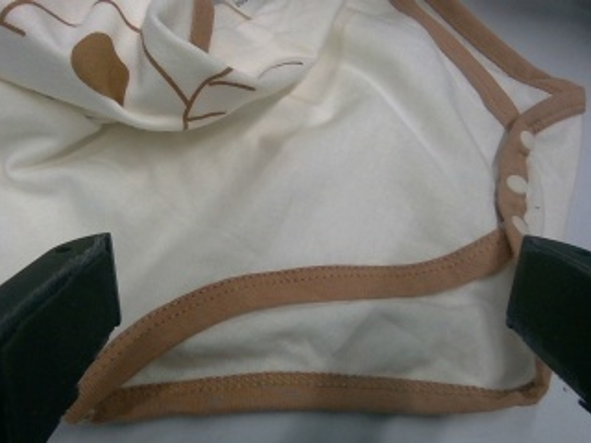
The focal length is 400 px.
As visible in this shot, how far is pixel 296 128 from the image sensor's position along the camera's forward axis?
17.3 centimetres

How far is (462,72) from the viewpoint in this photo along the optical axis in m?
0.21

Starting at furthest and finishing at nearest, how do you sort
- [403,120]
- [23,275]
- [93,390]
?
[403,120] > [93,390] > [23,275]

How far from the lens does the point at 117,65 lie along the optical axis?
142 mm

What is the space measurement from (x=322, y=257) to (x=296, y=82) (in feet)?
0.29

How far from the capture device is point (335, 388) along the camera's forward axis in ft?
0.40

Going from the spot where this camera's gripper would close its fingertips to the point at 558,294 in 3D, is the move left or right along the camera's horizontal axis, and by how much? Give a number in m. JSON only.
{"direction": "right", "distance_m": 0.044}

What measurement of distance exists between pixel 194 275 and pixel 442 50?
174mm

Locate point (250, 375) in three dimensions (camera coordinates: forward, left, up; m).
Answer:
(0.119, 0.014, -0.046)

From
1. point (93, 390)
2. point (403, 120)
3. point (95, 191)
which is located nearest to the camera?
point (93, 390)

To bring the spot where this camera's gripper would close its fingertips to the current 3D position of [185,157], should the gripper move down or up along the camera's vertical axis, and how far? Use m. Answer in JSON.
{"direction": "up", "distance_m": 0.033}

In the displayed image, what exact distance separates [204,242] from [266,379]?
50 millimetres

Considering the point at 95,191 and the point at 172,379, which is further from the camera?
the point at 95,191

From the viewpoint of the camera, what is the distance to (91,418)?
0.11m

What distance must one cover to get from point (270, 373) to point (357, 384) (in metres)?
0.03

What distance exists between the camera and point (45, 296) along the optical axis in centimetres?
5.9

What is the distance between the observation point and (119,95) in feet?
0.47

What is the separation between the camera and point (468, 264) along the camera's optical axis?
14.9cm

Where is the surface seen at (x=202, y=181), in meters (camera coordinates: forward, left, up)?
(0.152, 0.036, 0.015)

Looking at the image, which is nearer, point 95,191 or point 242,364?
point 242,364

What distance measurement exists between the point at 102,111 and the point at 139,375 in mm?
94

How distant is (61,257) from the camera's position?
2.74 inches

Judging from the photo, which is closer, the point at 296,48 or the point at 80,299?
the point at 80,299

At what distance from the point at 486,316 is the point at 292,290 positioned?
0.07 meters

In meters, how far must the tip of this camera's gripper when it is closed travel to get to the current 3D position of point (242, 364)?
0.04

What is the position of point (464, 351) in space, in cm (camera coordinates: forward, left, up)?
(13.4, -5.6, -4.3)

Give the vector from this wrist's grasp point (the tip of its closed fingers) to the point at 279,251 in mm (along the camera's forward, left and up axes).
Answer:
(28, 10, -3)
